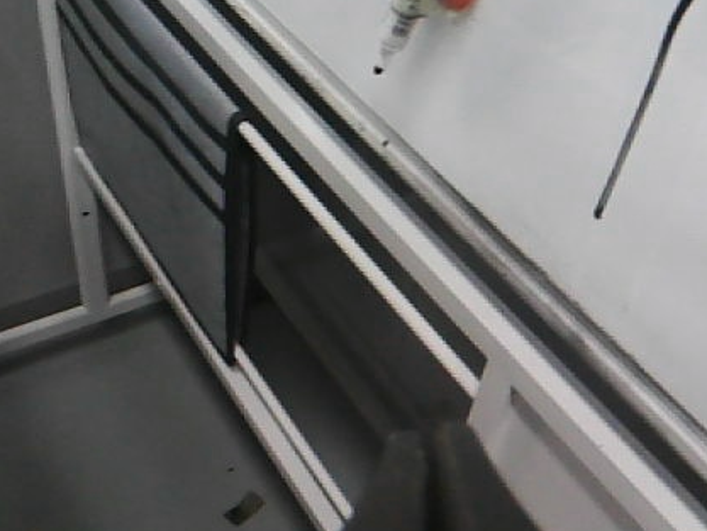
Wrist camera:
Comparing the surface at (48, 133) with the surface at (541, 350), the nearer to the camera is the surface at (541, 350).
Comparing the surface at (111, 355) with the surface at (595, 106), the nearer to the camera is the surface at (595, 106).
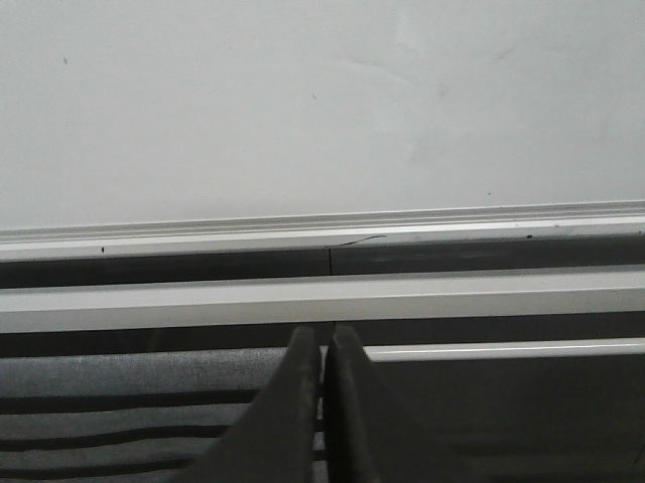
Comparing the surface at (188, 78) with the surface at (379, 257), the nearer to the camera is the surface at (188, 78).
Comparing the surface at (445, 176) with the surface at (174, 265), the nearer to the camera is the surface at (445, 176).
